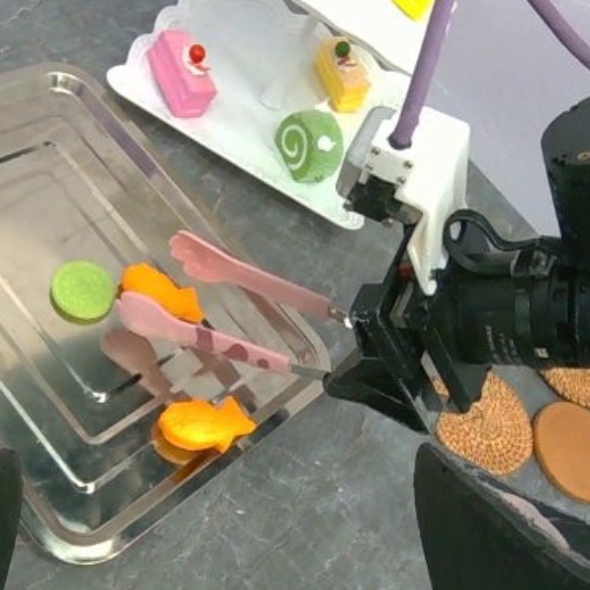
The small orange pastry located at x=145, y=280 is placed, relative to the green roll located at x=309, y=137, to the left in this shot.
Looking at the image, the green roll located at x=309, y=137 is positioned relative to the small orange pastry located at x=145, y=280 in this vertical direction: up.
